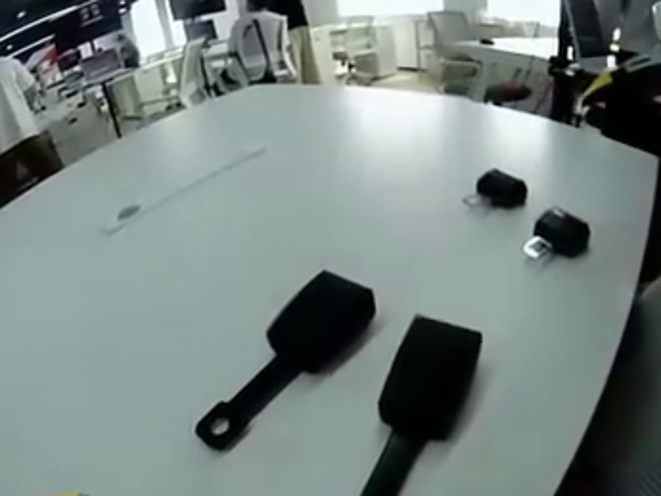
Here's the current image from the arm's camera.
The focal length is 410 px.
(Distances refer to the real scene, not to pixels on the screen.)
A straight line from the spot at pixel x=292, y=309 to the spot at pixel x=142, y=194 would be forty-three centimetres long.
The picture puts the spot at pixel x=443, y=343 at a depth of twenty-five centimetres.
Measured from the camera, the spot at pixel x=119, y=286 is forty centimetres away.
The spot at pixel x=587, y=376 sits twenty-four centimetres from the camera.
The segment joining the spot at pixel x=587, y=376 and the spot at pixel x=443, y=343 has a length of twelve centimetres.
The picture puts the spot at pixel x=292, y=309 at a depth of thirty centimetres.
